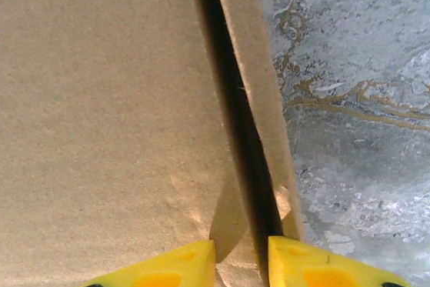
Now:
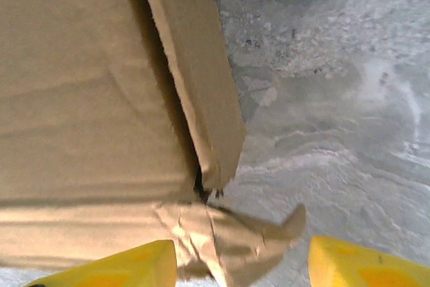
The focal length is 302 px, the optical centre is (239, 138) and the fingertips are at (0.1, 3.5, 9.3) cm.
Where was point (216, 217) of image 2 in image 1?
out of view
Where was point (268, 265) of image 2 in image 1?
out of view
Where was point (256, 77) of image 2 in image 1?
[337, 232]
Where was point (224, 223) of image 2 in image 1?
out of view
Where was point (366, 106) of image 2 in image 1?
out of view
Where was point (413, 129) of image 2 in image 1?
out of view
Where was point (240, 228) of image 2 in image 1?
out of view
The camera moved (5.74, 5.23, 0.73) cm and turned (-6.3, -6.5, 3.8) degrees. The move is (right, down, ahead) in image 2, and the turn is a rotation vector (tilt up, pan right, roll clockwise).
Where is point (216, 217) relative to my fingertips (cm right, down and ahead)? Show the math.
Same point in image 1: out of view, so can't triangulate
Depth ≈ 10.1 cm
Right of the camera = (x - centre x) × depth / focal length = (216 - 239) × 10.1 / 302 = -0.8 cm
Down from the camera = (y - centre y) × depth / focal length = (217 - 138) × 10.1 / 302 = 2.6 cm
From the fingertips = (right, down, depth) - fingertips = (-0.8, 2.6, 10.1) - (0.1, 3.5, 9.3) = (-0.9, -0.9, 0.8) cm
Between the fingers? maybe
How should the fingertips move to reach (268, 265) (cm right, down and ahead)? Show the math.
Same point in image 1: out of view, so can't triangulate
Depth ≈ 10.8 cm
Right of the camera = (x - centre x) × depth / focal length = (268 - 239) × 10.8 / 302 = 1.0 cm
Down from the camera = (y - centre y) × depth / focal length = (265 - 138) × 10.8 / 302 = 4.5 cm
From the fingertips = (right, down, depth) - fingertips = (1.0, 4.5, 10.8) - (0.1, 3.5, 9.3) = (0.9, 1.0, 1.5) cm
Between the fingers? maybe
